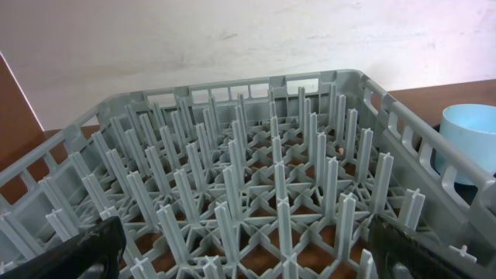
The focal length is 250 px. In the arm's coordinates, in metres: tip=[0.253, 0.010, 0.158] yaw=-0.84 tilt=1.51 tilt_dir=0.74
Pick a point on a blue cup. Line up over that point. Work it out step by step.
Blue cup: pixel (473, 139)
Spot straight below the gripper: below the picture
Error right in the picture ≈ 0.245 m
Error up in the picture ≈ 0.181 m
Picture right, in the arm's axes = (cos(yaw), sin(yaw)) = (cos(-0.84), sin(-0.84)) = (0.667, -0.745)
Picture up, in the arm's axes = (-sin(yaw), cos(yaw)) = (0.745, 0.667)
Move = error right × picture right + error up × picture up = 0.245 × (0.667, -0.745) + 0.181 × (0.745, 0.667) = (0.298, -0.062) m
Target = tip + move = (0.253, 0.010) + (0.298, -0.062) = (0.551, -0.052) m
Distance to move = √(0.298² + (-0.062)²) = 0.304 m
Already lined up (within 0.02 m)? 0.304 ≥ 0.02, so no
